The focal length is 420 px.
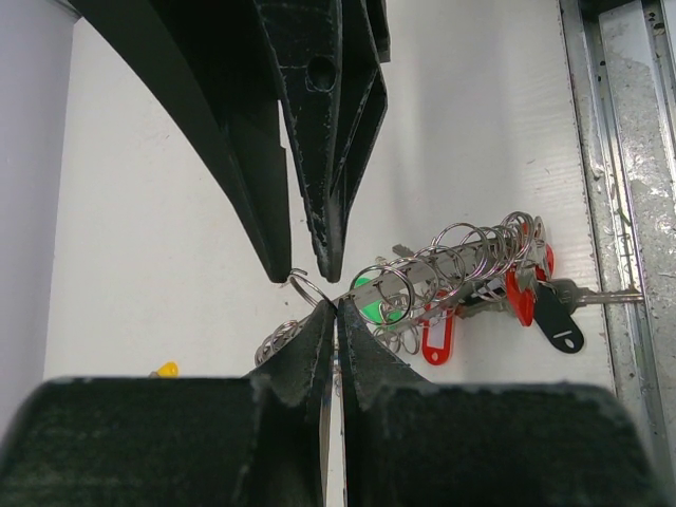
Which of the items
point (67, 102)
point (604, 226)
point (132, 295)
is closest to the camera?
point (604, 226)

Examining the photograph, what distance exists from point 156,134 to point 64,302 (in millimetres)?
283

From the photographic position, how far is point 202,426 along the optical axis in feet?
0.104

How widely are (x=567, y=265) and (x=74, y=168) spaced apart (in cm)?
66.7

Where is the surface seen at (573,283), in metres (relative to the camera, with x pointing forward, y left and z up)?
(0.240, -0.137, -0.015)

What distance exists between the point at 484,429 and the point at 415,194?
0.923 ft

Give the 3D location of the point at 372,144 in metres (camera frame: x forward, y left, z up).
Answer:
(0.170, -0.014, 0.047)

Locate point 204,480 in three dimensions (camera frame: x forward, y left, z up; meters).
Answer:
(0.029, 0.010, -0.016)

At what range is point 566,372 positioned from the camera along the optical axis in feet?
0.776

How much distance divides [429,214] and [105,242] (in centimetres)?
44.6

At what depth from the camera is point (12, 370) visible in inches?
22.66

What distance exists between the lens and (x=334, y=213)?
0.485ft

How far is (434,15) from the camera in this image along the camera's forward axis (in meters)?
0.313

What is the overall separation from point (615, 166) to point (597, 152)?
0.043ft

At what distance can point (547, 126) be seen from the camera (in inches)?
10.19

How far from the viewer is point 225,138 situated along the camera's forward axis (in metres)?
0.127

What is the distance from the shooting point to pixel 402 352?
0.294 m

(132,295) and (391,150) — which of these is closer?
(391,150)

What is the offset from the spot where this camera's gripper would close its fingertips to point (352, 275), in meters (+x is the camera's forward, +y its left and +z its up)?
(0.175, -0.011, 0.004)

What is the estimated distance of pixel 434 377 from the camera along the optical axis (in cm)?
27.9

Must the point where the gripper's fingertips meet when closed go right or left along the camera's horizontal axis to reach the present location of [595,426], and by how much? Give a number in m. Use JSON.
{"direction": "right", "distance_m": 0.020}

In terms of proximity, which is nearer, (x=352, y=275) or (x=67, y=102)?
(x=352, y=275)

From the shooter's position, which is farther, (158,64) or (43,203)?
(43,203)

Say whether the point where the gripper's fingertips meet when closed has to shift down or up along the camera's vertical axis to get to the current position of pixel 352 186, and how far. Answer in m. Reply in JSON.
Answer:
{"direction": "up", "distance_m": 0.047}

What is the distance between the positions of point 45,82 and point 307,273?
622mm

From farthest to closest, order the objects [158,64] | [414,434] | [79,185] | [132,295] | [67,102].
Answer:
[67,102], [79,185], [132,295], [158,64], [414,434]

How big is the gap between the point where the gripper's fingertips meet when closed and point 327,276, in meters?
0.015
